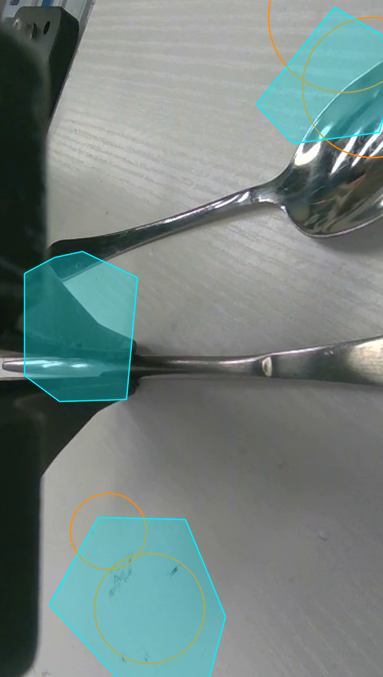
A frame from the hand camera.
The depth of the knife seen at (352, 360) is 9.9 cm.
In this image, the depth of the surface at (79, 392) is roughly 9.4 cm.
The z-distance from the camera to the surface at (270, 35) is 13.4 cm.
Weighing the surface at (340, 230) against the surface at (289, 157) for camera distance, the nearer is the surface at (340, 230).
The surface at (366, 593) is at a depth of 8.8 cm.
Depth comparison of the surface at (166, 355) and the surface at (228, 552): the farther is the surface at (166, 355).
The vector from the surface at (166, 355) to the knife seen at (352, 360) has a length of 5.9 cm.
